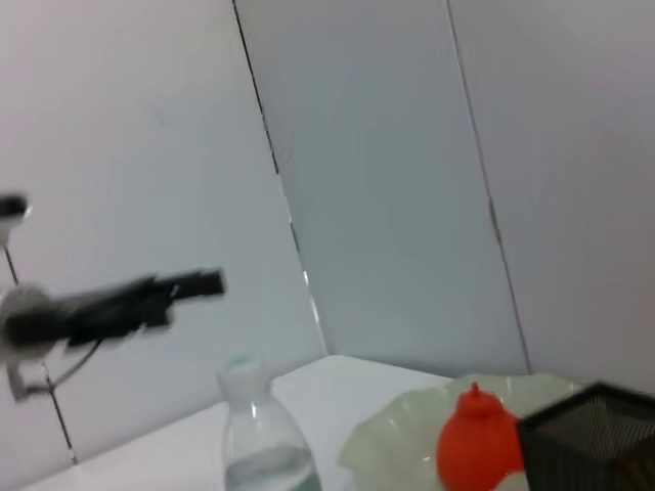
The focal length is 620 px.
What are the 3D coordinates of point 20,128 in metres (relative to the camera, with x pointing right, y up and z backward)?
(-0.400, 0.152, -0.799)

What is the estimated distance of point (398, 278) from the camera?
83.6 cm

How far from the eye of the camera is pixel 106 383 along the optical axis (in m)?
0.855

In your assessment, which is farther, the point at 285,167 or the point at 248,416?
the point at 285,167

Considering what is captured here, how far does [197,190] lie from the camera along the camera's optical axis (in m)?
0.920

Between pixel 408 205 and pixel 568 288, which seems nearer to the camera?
pixel 568 288

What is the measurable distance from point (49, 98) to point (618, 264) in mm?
711

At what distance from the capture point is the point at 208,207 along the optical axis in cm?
92.9

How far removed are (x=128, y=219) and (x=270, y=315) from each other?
26.3 centimetres

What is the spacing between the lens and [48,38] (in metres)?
0.820

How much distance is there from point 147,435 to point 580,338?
57.7 cm

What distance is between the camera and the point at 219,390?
3.071 ft

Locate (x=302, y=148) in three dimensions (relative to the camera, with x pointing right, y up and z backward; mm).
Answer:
(-48, 147, -923)

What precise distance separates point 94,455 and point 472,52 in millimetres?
699

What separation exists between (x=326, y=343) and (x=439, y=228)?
14.14 inches

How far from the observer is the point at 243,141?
3.144ft

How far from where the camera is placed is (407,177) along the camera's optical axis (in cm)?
76.6

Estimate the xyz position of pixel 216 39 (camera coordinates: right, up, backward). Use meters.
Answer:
(-0.178, 0.313, -0.940)

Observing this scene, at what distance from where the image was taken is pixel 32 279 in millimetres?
805

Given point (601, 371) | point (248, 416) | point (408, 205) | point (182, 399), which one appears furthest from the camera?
point (182, 399)

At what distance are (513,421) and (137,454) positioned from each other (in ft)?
1.663

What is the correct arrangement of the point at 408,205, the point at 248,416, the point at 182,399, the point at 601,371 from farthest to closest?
the point at 182,399, the point at 408,205, the point at 601,371, the point at 248,416

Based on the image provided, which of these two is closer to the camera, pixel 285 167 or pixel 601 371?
pixel 601 371
